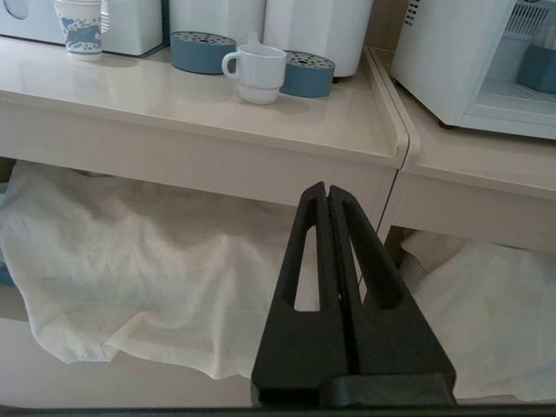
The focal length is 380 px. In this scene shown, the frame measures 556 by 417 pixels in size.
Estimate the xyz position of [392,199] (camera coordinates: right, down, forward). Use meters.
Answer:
(0.160, -0.013, 0.524)

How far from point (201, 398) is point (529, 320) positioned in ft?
2.340

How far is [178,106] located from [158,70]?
0.560 feet

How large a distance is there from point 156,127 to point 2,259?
0.589 m

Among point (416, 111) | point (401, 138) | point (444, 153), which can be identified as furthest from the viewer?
point (416, 111)

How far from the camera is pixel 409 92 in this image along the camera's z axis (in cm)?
76.3

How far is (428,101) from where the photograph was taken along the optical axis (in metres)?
0.645

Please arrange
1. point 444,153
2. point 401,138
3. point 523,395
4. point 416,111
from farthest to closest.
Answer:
point 523,395, point 416,111, point 444,153, point 401,138

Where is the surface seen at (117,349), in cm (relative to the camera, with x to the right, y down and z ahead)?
(-32.1, 28.2, 77.0)

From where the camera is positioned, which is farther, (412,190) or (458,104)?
(458,104)

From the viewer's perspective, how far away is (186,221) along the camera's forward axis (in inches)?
30.72

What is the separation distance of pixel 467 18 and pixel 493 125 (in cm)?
16.6

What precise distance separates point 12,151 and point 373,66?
0.670m

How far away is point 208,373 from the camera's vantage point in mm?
763

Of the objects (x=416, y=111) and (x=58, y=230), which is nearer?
(x=416, y=111)

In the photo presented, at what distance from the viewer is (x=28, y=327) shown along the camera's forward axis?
0.792 metres

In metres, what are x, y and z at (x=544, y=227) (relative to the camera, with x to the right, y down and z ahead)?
(0.375, 0.026, 0.516)

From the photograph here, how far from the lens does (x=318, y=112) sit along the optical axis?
59.1cm

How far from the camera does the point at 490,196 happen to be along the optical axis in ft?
1.627

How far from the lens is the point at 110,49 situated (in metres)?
0.702

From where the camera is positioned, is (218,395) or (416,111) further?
(218,395)

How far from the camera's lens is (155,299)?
31.24 inches

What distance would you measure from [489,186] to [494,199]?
26 mm
